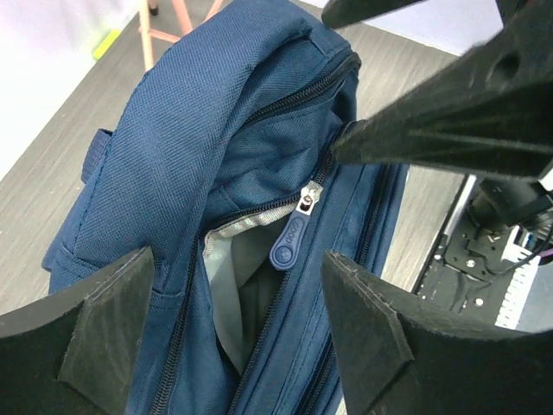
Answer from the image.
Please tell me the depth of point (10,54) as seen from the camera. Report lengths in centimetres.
approx. 58.7cm
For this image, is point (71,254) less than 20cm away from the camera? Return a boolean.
true
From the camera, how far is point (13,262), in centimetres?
approx. 58.9cm
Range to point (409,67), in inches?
approx. 27.2in
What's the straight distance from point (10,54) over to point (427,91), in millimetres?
approx. 709mm
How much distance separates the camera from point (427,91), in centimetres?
approx. 13.6cm
